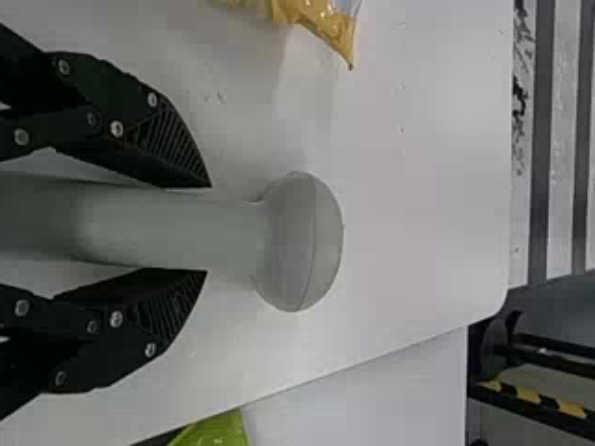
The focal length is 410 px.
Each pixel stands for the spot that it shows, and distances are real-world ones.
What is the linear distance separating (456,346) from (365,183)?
291 mm

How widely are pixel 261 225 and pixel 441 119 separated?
9.46 inches

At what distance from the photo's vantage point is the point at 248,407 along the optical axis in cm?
28.7

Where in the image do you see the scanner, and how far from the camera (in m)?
(296, 242), 0.193 m

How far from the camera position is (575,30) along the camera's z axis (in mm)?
2852

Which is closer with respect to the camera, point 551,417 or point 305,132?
point 305,132

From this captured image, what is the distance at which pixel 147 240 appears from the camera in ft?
0.560

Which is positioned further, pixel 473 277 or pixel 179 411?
pixel 473 277

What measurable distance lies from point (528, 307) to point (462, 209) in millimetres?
2468

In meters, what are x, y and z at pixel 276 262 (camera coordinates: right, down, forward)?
(-0.010, 0.019, 0.196)

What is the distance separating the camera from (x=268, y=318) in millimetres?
248

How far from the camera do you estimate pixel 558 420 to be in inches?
43.49

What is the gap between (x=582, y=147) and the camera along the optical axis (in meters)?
3.049

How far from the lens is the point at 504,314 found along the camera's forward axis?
2.199 meters

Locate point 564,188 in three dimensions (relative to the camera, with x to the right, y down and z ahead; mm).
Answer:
(1949, -252, 2791)

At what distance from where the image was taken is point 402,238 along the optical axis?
0.330 metres

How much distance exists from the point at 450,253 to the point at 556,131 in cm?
290.0

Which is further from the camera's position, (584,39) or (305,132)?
(584,39)
